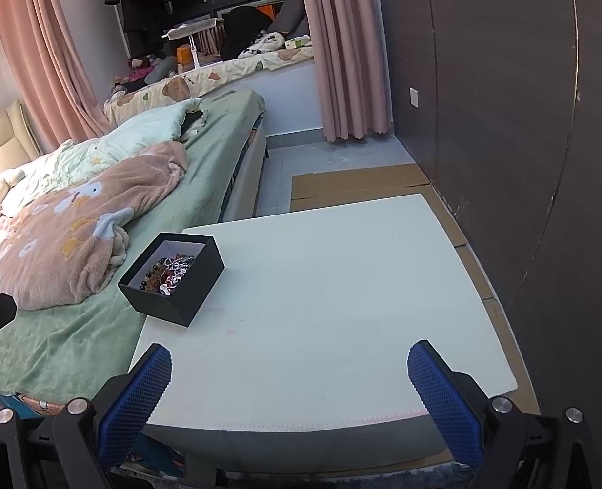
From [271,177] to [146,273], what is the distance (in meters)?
1.323

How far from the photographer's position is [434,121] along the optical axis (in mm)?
1141

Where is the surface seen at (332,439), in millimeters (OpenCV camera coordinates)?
(36, 203, 265)

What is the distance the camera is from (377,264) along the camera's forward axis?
0.397 meters

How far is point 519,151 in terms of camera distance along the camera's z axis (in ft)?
1.983

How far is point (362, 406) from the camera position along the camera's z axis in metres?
0.253

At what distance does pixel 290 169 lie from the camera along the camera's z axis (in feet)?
5.534

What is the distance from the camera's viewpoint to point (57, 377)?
31.0cm

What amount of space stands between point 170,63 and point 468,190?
7.883 ft

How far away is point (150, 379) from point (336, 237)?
390 mm

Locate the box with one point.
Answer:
(172, 281)

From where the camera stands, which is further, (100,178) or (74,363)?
(100,178)

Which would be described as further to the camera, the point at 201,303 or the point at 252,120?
the point at 252,120

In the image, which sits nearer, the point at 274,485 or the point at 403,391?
the point at 403,391

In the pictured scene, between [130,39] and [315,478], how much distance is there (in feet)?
9.144

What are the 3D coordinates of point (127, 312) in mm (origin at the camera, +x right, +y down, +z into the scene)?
(-272, 104, 404)

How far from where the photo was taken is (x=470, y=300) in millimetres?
317

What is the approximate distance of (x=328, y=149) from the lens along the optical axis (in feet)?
6.014
